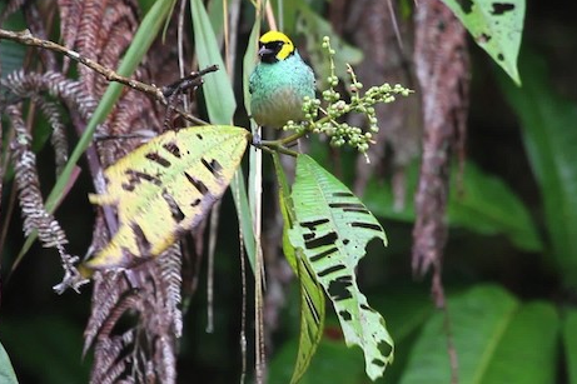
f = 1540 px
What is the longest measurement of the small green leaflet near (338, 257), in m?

0.171 m

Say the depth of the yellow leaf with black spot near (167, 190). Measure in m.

1.096 m

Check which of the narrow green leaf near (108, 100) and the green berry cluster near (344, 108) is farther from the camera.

the narrow green leaf

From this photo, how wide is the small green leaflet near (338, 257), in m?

0.067 m

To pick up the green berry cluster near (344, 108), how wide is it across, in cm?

8.6 cm

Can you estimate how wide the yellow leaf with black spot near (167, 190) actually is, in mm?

69 mm

